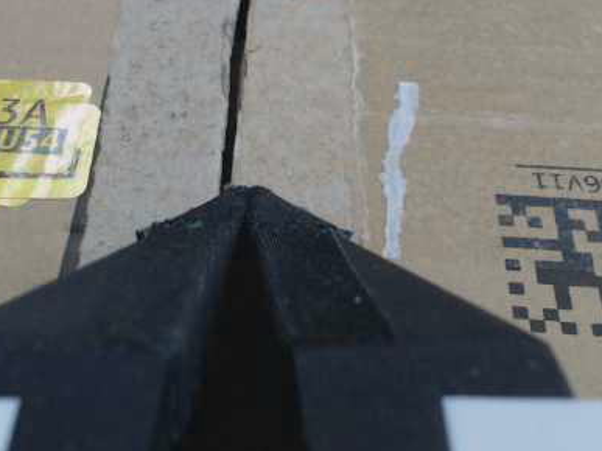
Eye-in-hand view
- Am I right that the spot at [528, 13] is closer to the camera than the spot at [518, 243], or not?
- No
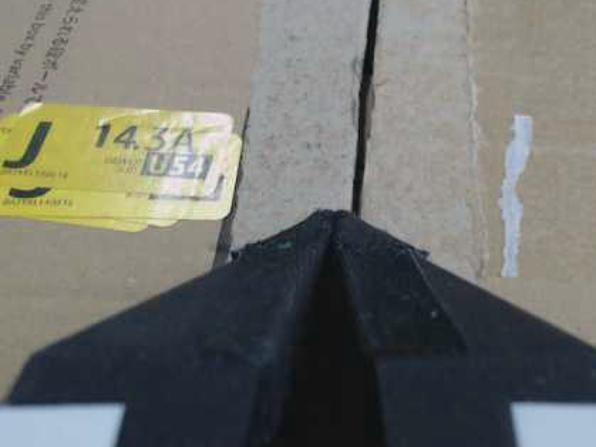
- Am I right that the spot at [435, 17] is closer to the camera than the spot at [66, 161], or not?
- No
